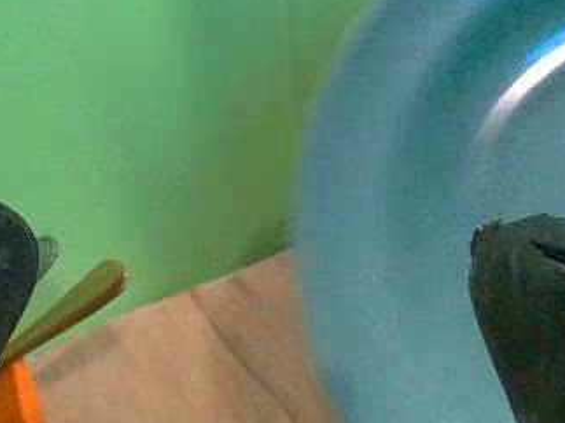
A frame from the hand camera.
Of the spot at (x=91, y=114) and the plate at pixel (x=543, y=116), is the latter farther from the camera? No.
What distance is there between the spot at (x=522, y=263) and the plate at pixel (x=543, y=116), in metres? Around 0.116 metres.
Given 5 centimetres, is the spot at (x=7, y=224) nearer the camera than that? No.
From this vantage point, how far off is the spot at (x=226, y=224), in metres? Around 0.436 metres.
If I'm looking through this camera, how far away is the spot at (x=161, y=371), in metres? Around 0.376 metres.
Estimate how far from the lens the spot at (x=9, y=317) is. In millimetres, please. Around 89 millimetres.
